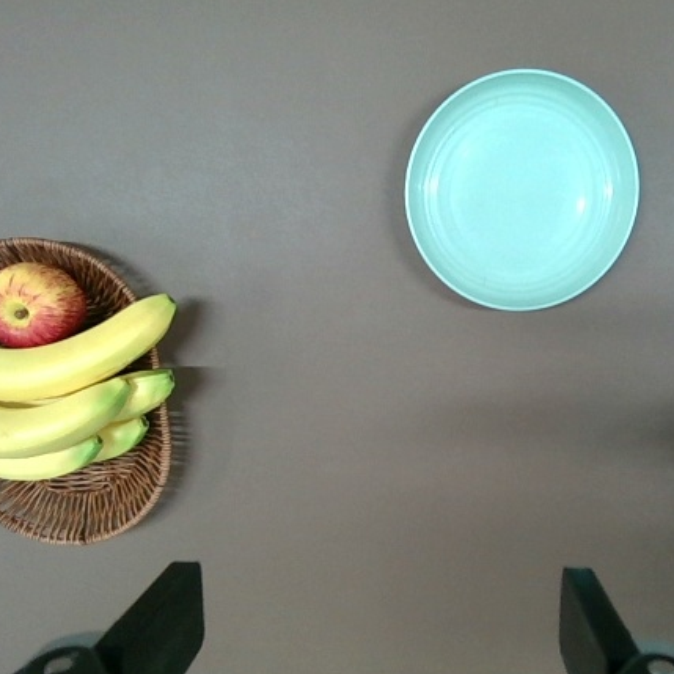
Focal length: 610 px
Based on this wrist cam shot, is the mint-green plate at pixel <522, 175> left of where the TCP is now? Nope.
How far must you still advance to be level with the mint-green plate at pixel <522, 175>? 15.2 in.
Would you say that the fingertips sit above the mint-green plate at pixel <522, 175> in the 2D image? Nope.
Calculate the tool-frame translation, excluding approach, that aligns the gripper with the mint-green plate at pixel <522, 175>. 3.9 in right / 7.9 in up.
